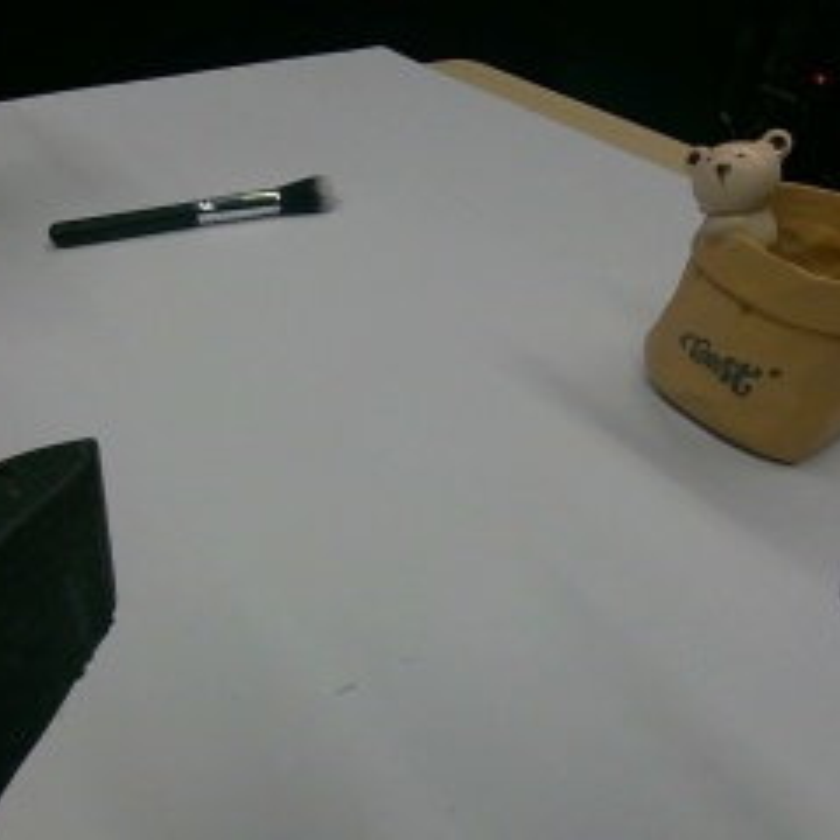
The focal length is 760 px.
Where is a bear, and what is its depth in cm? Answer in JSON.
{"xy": [736, 169], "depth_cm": 24.4}
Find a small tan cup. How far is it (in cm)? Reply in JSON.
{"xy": [775, 334], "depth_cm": 25.2}
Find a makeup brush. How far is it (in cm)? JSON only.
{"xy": [295, 201], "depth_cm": 42.7}
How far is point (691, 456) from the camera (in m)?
0.281
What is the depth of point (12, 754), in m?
0.069
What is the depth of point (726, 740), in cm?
19.4
